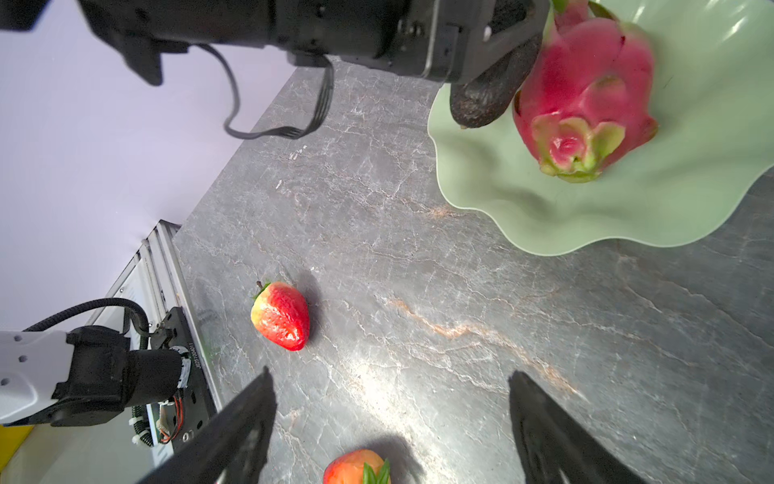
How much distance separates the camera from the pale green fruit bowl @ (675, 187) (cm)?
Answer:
Around 17.8 centimetres.
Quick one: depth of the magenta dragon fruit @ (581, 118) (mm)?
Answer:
Around 175 millimetres.
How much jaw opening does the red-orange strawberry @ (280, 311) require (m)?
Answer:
Something like 0.067 metres.
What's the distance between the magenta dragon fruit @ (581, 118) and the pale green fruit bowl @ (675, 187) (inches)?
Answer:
roughly 3.0 inches
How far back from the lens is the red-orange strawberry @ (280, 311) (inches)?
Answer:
I'd estimate 11.6 inches.
